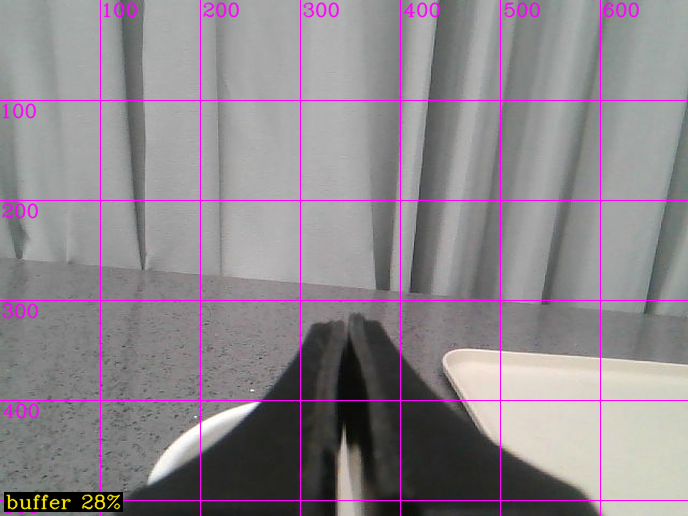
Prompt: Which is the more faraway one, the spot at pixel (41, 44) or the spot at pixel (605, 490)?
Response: the spot at pixel (41, 44)

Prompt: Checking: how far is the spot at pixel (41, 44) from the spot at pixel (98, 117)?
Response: 97 mm

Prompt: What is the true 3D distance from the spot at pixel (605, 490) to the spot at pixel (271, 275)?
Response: 432 mm

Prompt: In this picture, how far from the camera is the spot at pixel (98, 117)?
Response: 584 mm

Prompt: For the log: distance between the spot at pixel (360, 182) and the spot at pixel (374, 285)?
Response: 131 mm

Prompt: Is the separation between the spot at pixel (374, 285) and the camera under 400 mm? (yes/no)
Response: no

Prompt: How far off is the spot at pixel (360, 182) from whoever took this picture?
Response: 628 mm

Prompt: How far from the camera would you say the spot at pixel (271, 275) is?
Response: 649 mm

